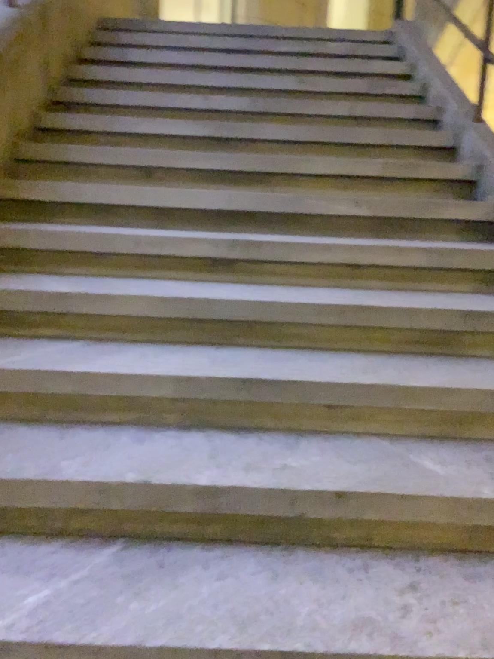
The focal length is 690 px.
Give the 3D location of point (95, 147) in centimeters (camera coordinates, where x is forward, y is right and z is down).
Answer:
(305, -67, -81)

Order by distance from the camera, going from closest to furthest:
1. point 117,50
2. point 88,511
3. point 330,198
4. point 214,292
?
1. point 88,511
2. point 214,292
3. point 330,198
4. point 117,50

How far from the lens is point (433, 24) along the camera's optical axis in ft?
14.5

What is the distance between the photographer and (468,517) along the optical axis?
1.55m

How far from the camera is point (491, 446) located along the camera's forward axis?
1.74m

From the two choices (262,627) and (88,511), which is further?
(88,511)

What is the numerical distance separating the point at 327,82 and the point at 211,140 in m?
0.99

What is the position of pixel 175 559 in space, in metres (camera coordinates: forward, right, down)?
(1.45, -0.15, 0.48)

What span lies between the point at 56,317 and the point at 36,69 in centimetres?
164

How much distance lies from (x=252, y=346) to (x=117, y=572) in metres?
0.82

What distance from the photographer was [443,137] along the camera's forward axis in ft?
10.4

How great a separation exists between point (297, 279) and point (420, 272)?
0.44 m

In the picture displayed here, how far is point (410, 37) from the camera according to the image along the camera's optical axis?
440 centimetres

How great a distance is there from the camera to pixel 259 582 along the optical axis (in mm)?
1389

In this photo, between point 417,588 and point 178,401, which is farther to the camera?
point 178,401

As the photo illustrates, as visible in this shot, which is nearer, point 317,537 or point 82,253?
point 317,537

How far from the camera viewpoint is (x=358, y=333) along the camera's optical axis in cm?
212

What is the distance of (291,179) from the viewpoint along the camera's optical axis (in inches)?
113

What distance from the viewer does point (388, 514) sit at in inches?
61.0

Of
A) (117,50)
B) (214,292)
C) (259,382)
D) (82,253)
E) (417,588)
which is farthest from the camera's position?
(117,50)

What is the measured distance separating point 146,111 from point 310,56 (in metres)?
1.25

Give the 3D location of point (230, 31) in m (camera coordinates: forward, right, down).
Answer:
(4.62, -0.11, -2.00)

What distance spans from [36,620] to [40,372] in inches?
27.7
